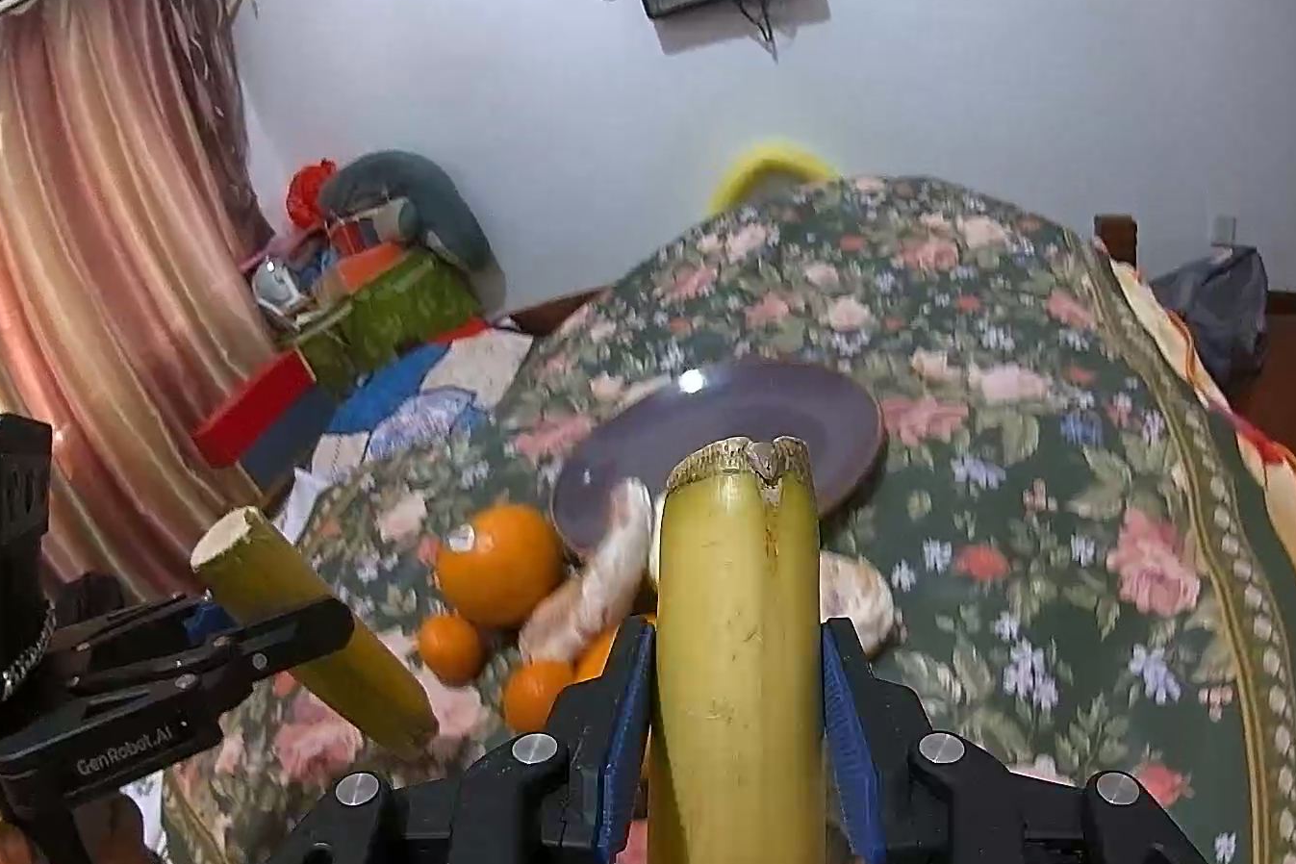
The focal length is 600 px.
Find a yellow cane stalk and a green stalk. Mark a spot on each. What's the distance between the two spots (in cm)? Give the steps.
Yellow cane stalk: pixel (739, 683), depth ≈ 9.8 cm
Green stalk: pixel (267, 587), depth ≈ 14.8 cm
Difference across the image ≈ 15.1 cm
Depth difference = 14.8 - 9.8 = 5.0 cm
Total distance = √(difference across the image² + depth difference²) = √(15.1² + 5.0²) = 15.9 cm
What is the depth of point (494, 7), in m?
1.093
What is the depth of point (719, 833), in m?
0.089
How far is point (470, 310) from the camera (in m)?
1.700
